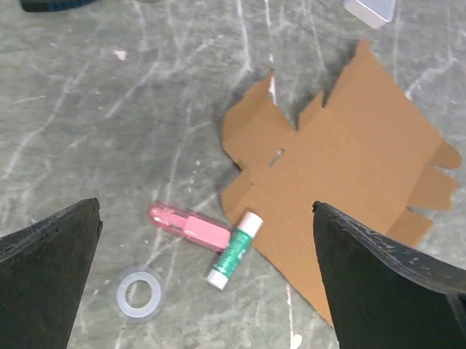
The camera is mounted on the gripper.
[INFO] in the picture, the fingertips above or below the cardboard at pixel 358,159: below
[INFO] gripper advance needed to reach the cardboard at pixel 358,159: 23.0 centimetres
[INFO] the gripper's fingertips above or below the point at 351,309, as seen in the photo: above
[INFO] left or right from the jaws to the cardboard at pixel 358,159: right
